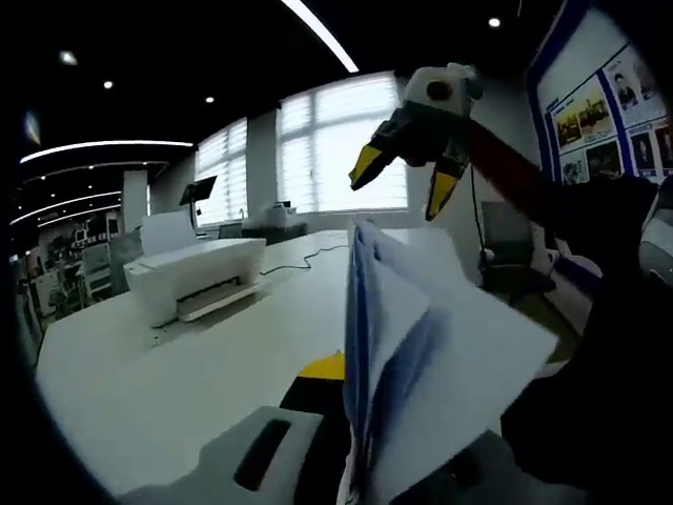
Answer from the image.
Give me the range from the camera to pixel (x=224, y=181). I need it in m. 3.291 meters
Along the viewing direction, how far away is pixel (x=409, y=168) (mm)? 2264 millimeters
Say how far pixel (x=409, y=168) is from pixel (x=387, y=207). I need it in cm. 51.1 centimeters
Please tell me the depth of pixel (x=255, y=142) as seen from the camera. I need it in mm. 2876 millimeters
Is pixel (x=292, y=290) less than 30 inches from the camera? yes
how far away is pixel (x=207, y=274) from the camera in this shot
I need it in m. 0.494 meters
